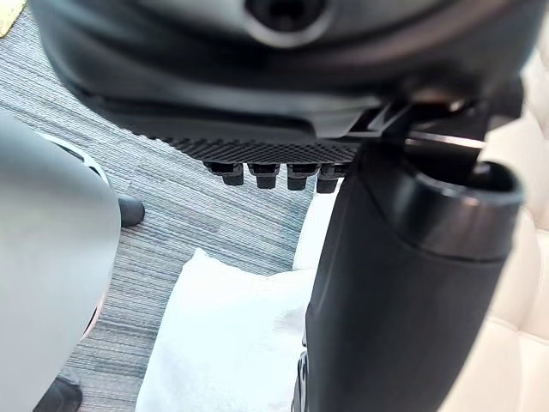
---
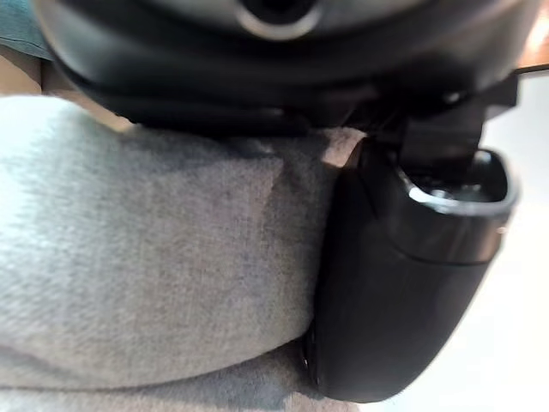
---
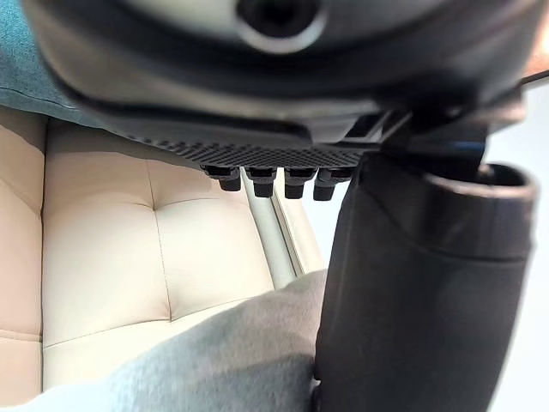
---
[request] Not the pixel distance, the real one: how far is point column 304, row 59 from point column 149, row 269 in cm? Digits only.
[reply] 48.0
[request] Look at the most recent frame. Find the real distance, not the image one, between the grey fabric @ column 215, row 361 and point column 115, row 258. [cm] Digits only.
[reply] 44.9
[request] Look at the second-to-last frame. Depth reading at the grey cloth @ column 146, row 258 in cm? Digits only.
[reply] 6.1
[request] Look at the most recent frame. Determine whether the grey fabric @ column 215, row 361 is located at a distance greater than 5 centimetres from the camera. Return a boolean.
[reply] true
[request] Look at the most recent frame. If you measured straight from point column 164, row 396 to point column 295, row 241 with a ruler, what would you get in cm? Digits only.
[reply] 51.1
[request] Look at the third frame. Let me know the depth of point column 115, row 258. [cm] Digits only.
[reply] 43.5
